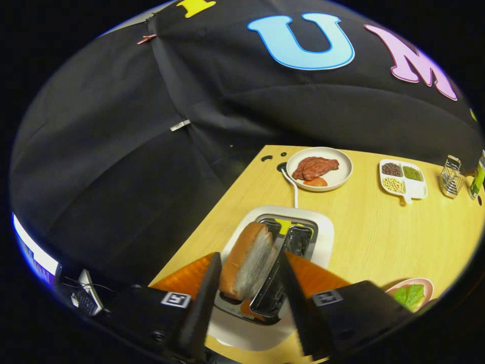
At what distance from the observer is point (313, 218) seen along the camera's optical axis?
17.0 cm

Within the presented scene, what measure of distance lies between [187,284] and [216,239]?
1.052ft

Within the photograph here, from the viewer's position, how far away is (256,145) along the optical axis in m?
0.762

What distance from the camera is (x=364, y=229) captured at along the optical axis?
26.5 centimetres

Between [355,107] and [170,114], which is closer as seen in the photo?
[355,107]

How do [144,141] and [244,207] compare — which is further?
[144,141]

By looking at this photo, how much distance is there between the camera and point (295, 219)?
180mm

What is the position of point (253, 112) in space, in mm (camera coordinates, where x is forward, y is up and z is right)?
(624, 327, 43)

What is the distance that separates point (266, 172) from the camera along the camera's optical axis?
54.3 centimetres

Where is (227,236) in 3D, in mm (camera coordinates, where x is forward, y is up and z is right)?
(381, -152, -36)

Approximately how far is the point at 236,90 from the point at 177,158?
0.448 metres

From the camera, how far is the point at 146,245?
0.633 metres

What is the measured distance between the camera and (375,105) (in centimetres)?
33.3

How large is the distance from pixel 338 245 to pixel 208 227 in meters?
0.323

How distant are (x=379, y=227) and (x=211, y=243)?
0.399 metres

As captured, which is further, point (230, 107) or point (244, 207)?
point (230, 107)

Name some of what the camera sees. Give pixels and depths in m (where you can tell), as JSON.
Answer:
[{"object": "toaster", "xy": [277, 243], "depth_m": 0.165}, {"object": "pink plate", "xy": [423, 281]}]

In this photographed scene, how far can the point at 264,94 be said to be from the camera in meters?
0.532
